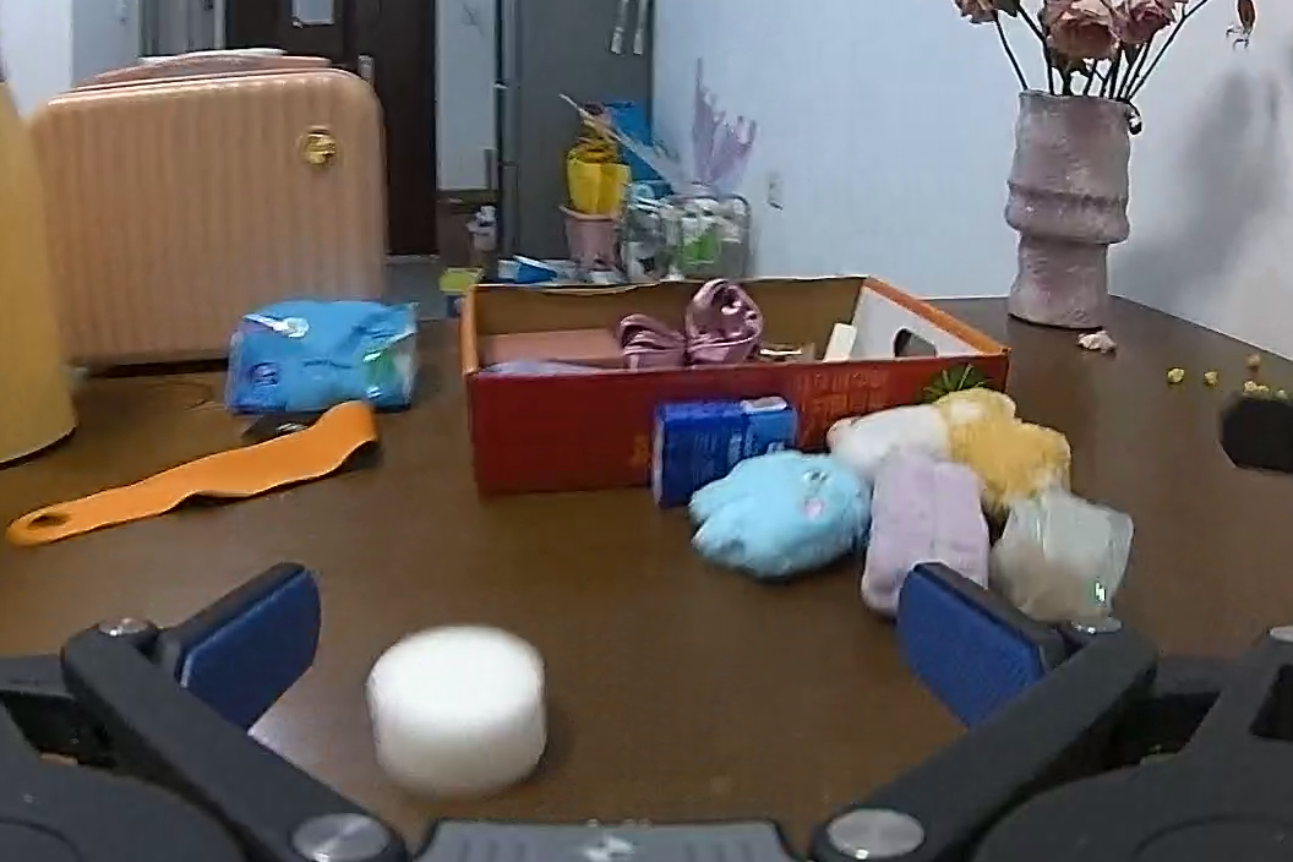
Input: In the camera image, which way does the gripper travel when it goes straight from the lilac plush seen at <925, 500> over to the white foam puck: left or right?
Output: Left
Input: If the photo were rotated 180 degrees, which side of the white foam puck would the yellow plush seen at <1014, 456> be on, left or right?
Output: Left
Input: Someone says the light blue plush seen at <783, 516> is farther from the camera than the white foam puck. Are they right?
Output: Yes
Input: For someone standing opposite the camera and facing it, is the yellow plush seen at <1014, 456> to their left or right of the light blue plush seen at <783, 516>?
Output: Left
Input: A horizontal line sweeps up the photo from the bottom edge. Which of the light blue plush seen at <783, 516> or the white foam puck does it touch first?
Output: The white foam puck
